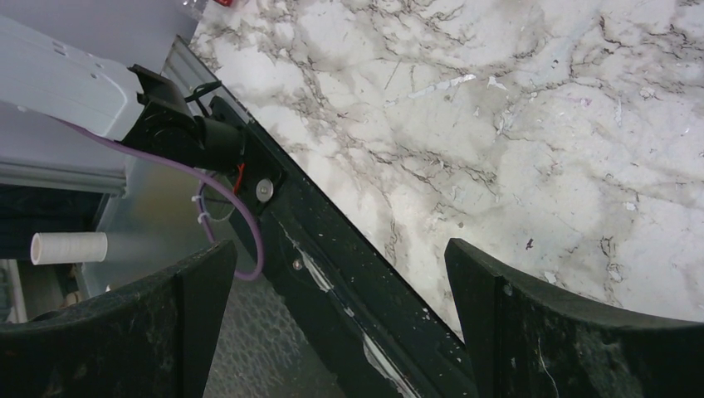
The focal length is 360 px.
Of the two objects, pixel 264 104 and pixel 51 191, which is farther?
pixel 51 191

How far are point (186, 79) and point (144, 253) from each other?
0.995 feet

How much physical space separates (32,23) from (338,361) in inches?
23.83

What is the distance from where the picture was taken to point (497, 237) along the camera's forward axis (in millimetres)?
276

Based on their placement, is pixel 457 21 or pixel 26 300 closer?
pixel 457 21

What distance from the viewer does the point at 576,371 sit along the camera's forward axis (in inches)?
2.48

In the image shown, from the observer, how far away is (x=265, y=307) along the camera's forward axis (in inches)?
16.52

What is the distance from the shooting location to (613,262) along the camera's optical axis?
231 millimetres

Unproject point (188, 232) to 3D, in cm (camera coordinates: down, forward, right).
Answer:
(4.6, 53.3, -24.8)

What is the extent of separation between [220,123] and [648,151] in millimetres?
411

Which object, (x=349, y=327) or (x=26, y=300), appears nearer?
(x=349, y=327)

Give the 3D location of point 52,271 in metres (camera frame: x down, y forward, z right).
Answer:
(0.447, 2.262, -1.921)

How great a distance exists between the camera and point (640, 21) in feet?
0.767

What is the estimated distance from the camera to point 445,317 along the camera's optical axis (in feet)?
0.964

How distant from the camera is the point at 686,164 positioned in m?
0.214

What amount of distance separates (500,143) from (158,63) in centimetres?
60.7

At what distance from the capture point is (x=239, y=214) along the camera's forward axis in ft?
1.516

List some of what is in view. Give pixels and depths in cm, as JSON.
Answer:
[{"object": "black rail", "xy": [332, 265], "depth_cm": 36.9}]
